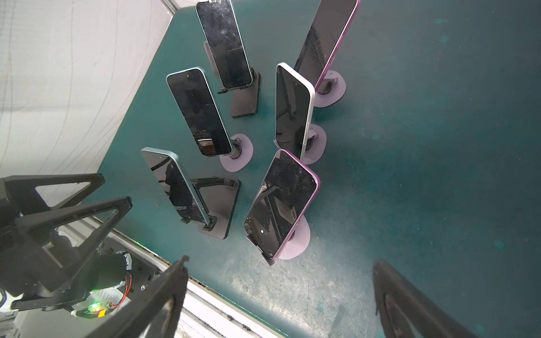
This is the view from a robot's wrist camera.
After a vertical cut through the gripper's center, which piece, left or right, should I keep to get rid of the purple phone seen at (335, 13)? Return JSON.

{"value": "left"}

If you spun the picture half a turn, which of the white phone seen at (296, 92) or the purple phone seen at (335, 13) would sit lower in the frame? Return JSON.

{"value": "the purple phone"}

